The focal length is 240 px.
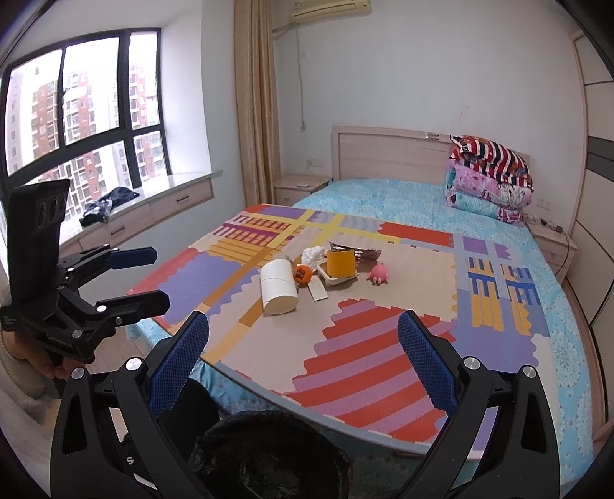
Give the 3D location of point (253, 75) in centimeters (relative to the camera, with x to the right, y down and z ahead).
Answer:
(-44.2, -146.5, 153.7)

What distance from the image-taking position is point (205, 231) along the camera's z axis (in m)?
1.753

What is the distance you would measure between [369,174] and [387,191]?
1.282 feet

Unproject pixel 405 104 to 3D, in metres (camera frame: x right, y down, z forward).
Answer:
(0.818, -1.200, 1.547)

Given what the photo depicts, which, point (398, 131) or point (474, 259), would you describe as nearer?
point (474, 259)

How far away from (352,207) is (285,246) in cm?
99.0

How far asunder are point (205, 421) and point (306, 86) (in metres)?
2.468

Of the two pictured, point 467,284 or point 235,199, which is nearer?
point 467,284

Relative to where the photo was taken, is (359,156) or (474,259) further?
(359,156)

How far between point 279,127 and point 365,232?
2.153 m

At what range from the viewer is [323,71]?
1.723 meters

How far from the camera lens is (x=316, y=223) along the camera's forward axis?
592mm

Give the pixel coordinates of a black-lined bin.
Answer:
(268, 453)

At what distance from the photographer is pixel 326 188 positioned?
6.247 feet

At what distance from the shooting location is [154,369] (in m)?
0.066

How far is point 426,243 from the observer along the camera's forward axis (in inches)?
18.47

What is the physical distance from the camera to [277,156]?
214.8 cm

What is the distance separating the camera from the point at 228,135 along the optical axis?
67.15 inches
